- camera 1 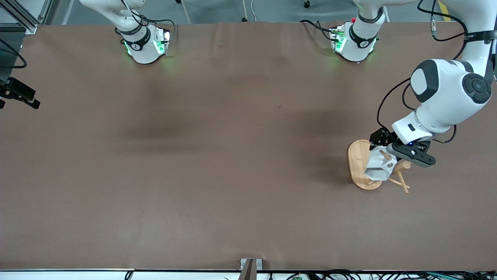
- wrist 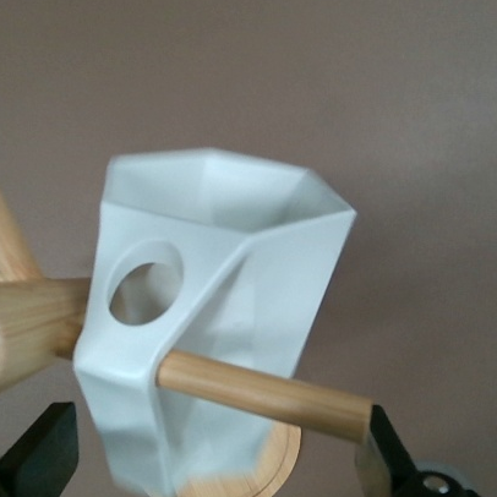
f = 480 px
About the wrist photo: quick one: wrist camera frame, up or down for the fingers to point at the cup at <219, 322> Up.
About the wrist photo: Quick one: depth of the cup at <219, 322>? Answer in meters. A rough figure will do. 0.13 metres.
